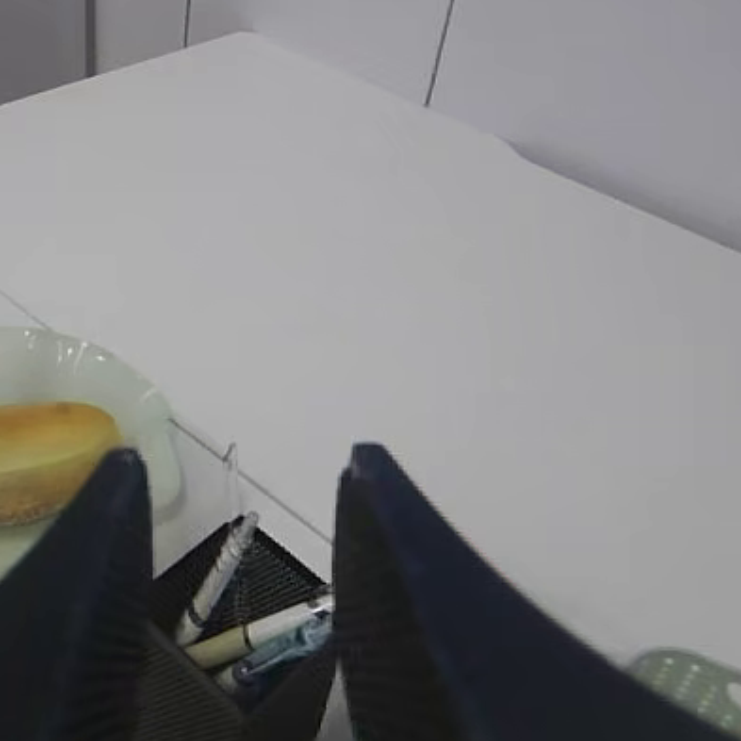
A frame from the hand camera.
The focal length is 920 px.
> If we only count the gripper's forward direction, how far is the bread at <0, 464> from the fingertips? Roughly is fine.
approx. 13 inches
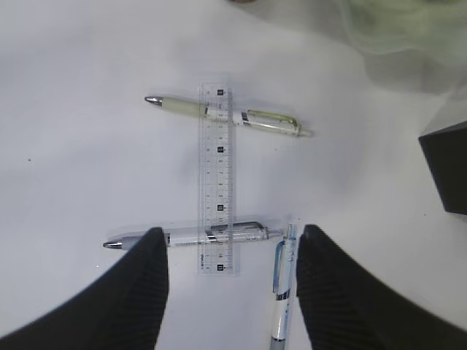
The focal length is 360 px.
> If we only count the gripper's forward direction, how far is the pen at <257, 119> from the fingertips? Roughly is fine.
approx. 8 inches
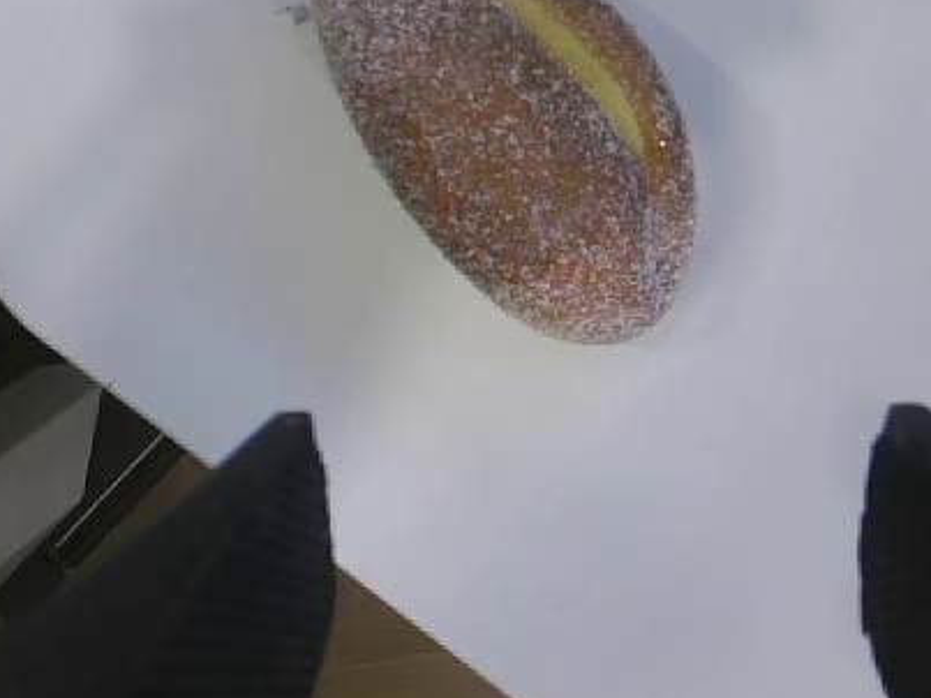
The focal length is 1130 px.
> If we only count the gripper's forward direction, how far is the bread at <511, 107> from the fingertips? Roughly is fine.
approx. 4 inches
